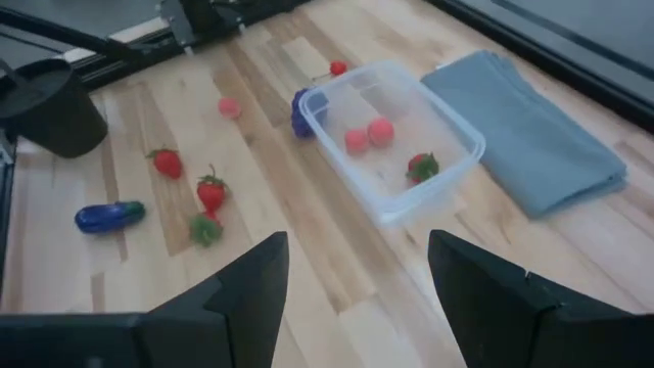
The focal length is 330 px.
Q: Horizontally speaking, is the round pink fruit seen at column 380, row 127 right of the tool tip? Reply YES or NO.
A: YES
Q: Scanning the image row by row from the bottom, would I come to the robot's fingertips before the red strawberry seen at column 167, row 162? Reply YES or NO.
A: YES
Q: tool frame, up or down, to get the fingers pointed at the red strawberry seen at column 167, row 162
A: down
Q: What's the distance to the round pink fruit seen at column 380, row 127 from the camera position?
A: about 40.1 cm
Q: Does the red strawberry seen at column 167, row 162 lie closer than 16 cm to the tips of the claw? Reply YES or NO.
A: NO
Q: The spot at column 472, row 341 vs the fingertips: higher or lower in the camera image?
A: lower
